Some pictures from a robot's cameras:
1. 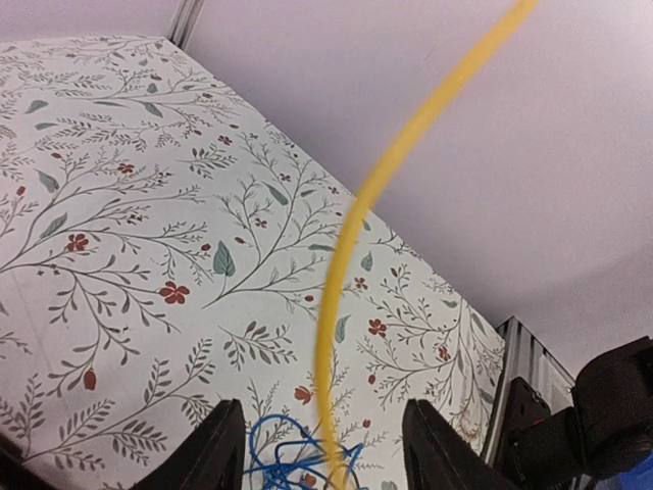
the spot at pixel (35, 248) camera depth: 0.17 meters
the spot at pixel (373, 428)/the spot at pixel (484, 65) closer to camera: the spot at pixel (373, 428)
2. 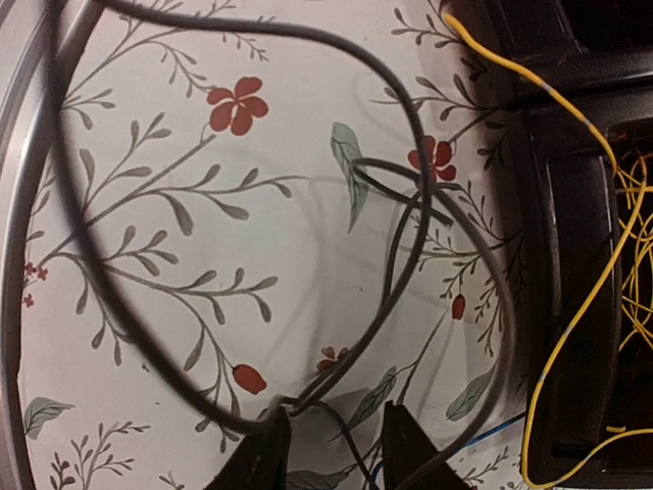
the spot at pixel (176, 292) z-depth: 0.09 meters
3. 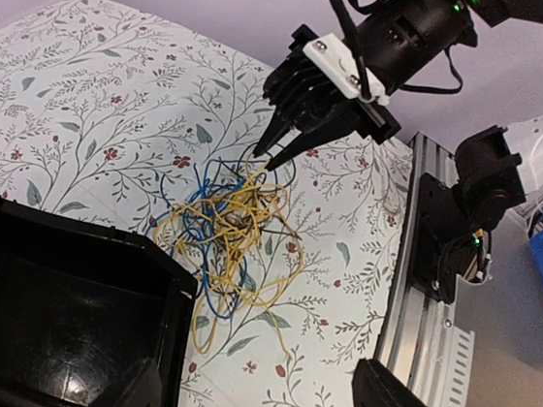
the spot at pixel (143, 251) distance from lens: 0.19 meters
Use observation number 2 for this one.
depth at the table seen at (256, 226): 0.10 meters
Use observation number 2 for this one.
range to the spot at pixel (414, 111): 0.11 meters
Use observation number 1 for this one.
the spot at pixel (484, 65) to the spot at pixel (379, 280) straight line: 0.27 meters
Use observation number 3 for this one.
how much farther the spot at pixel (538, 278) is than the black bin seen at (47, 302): 0.23 meters
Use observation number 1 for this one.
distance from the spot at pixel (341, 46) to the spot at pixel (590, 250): 0.41 meters
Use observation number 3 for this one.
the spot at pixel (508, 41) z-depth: 0.37 meters
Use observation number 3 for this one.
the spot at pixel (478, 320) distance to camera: 0.34 meters
